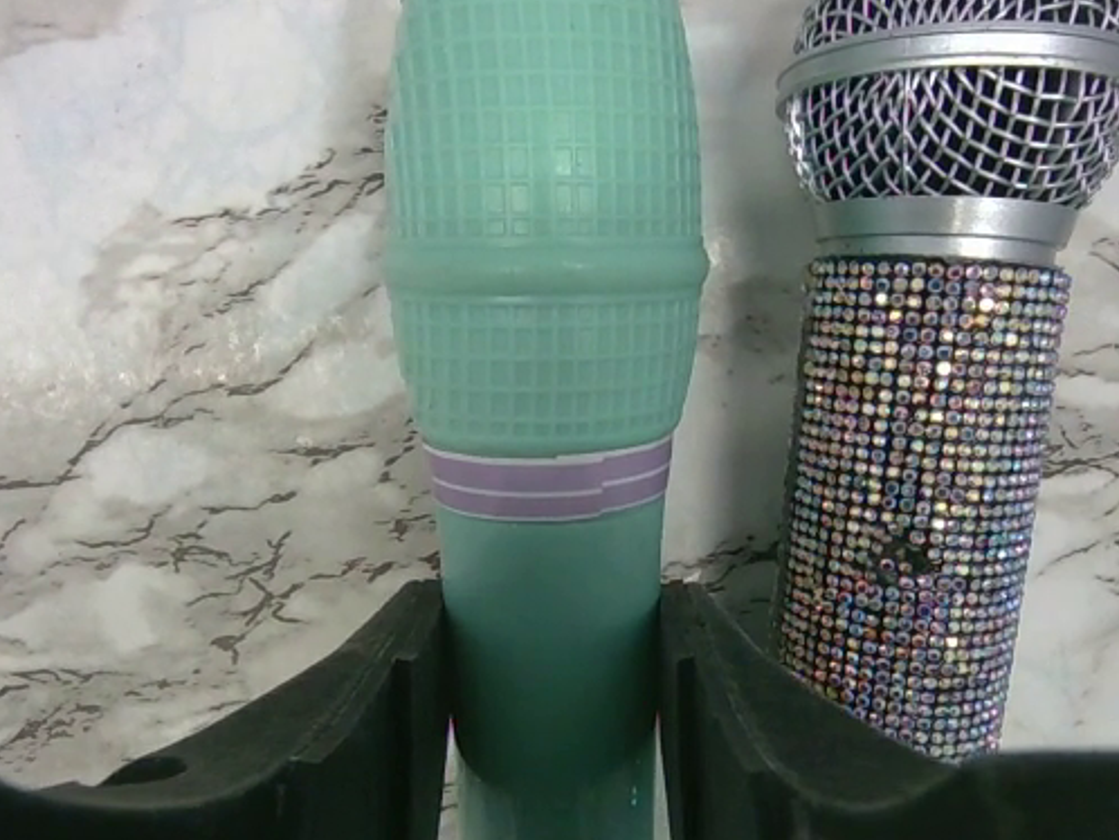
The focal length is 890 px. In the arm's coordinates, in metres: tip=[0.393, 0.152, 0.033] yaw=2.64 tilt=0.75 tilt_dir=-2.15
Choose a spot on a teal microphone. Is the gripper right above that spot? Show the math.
Teal microphone: at (547, 266)
Going straight down, the gripper lands at: (558, 606)
Offset right in the picture ≈ -0.002 m
Offset up in the picture ≈ 0.051 m
Picture right, in the arm's axes = (cos(yaw), sin(yaw)) = (cos(2.64), sin(2.64)) = (-0.877, 0.481)
Picture up, in the arm's axes = (-sin(yaw), cos(yaw)) = (-0.481, -0.877)
Move = offset right * picture right + offset up * picture up = -0.002 * (-0.877, 0.481) + 0.051 * (-0.481, -0.877) = (-0.023, -0.046) m
Target = tip + move = (0.393, 0.152) + (-0.023, -0.046) = (0.370, 0.106) m
Length of the move = sqrt((-0.023)^2 + (-0.046)^2) = 0.051 m
Lined up (within 0.02 m)? 0.051 >= 0.02, so no
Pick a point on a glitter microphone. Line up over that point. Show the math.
Glitter microphone: at (965, 90)
Going straight down, the gripper lands at: (558, 606)
Offset right in the picture ≈ 0.052 m
Offset up in the picture ≈ 0.074 m
Picture right, in the arm's axes = (cos(yaw), sin(yaw)) = (cos(2.64), sin(2.64)) = (-0.877, 0.481)
Picture up, in the arm's axes = (-sin(yaw), cos(yaw)) = (-0.481, -0.877)
Move = offset right * picture right + offset up * picture up = 0.052 * (-0.877, 0.481) + 0.074 * (-0.481, -0.877) = (-0.081, -0.040) m
Target = tip + move = (0.393, 0.152) + (-0.081, -0.040) = (0.312, 0.112) m
Length of the move = sqrt((-0.081)^2 + (-0.040)^2) = 0.090 m
Lined up before moving (within 0.02 m)? 0.090 >= 0.02, so no
